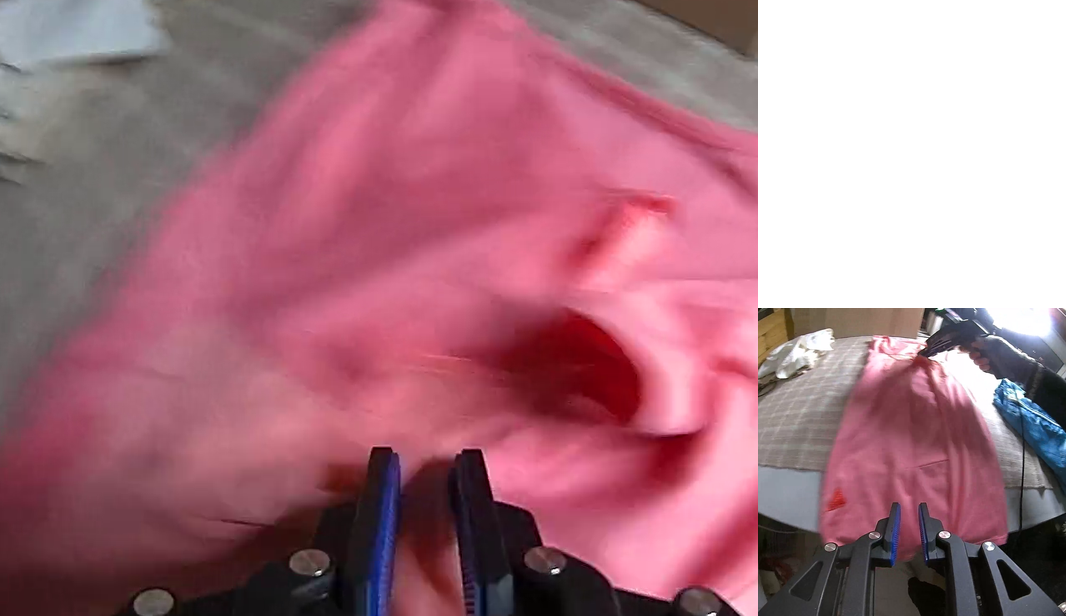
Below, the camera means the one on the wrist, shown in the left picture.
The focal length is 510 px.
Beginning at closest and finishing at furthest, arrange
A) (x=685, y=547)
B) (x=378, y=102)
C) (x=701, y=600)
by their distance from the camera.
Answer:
(x=701, y=600)
(x=685, y=547)
(x=378, y=102)

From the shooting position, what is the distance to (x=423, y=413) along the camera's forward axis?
0.155 meters

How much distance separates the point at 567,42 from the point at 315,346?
18.7 centimetres

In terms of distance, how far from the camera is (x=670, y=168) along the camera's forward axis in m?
0.171

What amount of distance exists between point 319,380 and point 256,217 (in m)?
0.079

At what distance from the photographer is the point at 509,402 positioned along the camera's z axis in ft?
0.498

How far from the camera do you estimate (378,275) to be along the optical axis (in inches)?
6.95

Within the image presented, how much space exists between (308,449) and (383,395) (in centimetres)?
3.0

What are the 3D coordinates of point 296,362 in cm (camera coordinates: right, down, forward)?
(-2.8, 1.8, 17.3)

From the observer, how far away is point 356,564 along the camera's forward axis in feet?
0.275

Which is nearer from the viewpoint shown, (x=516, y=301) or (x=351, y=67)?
(x=516, y=301)

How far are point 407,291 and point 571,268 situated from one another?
0.180ft

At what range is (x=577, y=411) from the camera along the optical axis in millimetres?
142

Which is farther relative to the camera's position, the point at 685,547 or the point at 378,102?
the point at 378,102

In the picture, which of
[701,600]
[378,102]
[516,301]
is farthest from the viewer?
[378,102]

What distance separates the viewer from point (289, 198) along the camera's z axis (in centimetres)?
20.5

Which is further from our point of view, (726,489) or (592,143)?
(592,143)

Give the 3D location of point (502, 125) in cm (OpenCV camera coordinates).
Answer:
(5.0, -7.6, 19.7)

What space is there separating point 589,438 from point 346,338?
85 millimetres

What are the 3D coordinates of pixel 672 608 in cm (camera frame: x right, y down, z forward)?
(5.0, 5.2, 6.6)

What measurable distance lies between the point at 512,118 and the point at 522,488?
14.5 centimetres

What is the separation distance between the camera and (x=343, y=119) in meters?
0.216

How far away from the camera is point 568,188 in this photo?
0.574 feet
